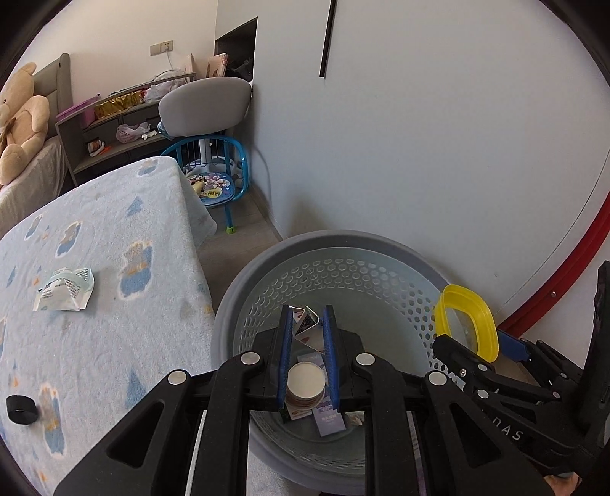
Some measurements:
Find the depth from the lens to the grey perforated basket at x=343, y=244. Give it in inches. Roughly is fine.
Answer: Its depth is about 11 inches.
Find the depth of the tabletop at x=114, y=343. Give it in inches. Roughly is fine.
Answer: Its depth is about 6 inches.
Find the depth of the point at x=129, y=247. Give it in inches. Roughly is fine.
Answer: Its depth is about 10 inches.
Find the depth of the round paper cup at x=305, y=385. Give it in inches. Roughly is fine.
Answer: Its depth is about 11 inches.
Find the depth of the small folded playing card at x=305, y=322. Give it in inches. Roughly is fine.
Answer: Its depth is about 5 inches.
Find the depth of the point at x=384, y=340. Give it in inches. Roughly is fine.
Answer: Its depth is about 13 inches.
